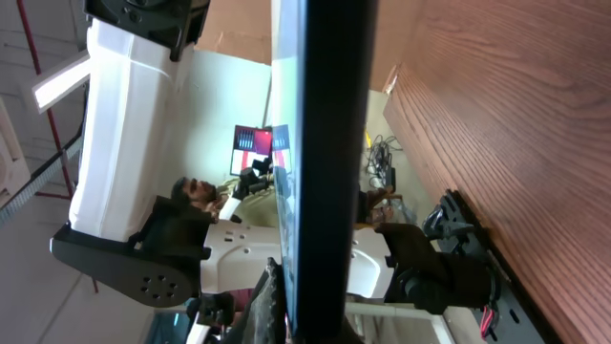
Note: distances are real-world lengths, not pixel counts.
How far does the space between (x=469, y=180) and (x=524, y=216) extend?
0.112 meters

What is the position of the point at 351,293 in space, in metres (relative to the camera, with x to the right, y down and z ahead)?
(0.055, 0.138, 0.346)

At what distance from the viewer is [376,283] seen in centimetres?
32.3

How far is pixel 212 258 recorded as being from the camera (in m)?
0.297

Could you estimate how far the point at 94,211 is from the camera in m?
0.261

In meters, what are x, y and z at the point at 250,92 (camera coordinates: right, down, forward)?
(-0.683, -1.029, 4.059)

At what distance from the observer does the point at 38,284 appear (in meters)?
3.648

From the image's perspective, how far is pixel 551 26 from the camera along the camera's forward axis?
14.65 inches

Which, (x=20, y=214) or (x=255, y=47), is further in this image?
(x=20, y=214)

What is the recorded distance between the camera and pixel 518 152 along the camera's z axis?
0.387m

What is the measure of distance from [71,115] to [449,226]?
4585mm

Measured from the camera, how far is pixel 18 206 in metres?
3.082

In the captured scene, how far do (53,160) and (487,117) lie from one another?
443.9cm

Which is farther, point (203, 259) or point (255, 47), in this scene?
point (255, 47)

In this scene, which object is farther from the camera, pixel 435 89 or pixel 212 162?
pixel 212 162

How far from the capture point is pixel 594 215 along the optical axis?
292 mm

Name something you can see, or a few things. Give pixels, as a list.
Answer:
- dark slab (330, 143)

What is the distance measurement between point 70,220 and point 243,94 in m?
3.982
